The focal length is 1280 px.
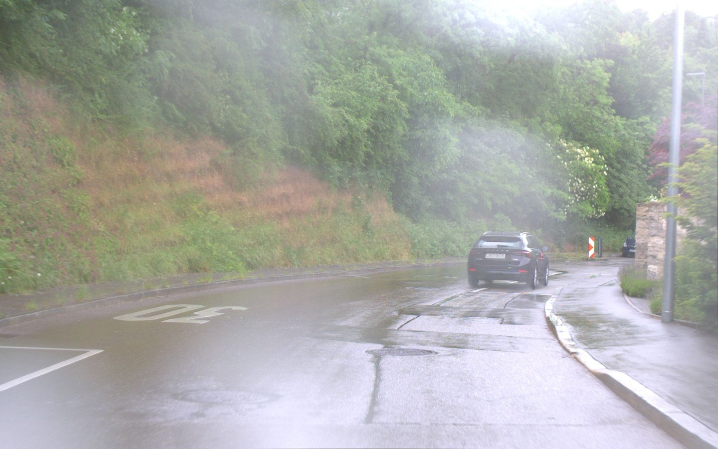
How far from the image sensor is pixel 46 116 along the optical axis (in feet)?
85.9

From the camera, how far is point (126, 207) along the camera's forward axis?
28231 millimetres

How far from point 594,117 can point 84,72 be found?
49986 millimetres

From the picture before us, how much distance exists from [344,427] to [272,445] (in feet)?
3.25

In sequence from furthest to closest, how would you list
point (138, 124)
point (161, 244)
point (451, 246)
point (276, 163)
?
point (451, 246) > point (276, 163) > point (138, 124) > point (161, 244)

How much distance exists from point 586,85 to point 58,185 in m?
54.7

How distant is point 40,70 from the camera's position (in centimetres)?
2725

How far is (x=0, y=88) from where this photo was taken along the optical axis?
2402 cm

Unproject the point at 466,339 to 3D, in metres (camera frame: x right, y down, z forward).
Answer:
(1.36, 1.46, 15.85)

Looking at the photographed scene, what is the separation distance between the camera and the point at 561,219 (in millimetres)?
68656

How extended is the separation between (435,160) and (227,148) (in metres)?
17.1

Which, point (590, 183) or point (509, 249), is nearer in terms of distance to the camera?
point (509, 249)

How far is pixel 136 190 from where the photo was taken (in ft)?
94.5

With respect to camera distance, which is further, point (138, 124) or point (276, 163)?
point (276, 163)

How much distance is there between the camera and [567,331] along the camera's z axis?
17111 mm

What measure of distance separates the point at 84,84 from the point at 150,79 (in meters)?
4.88

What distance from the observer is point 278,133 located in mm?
39905

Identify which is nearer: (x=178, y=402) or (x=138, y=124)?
(x=178, y=402)

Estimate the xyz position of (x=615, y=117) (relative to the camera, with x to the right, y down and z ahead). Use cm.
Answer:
(1503, -591, 7445)

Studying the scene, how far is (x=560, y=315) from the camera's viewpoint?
2101cm

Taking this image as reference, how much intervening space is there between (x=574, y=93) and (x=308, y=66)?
3144cm

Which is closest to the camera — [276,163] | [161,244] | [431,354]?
[431,354]

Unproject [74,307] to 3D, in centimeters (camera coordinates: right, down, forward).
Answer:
(-405, 125, 1843)
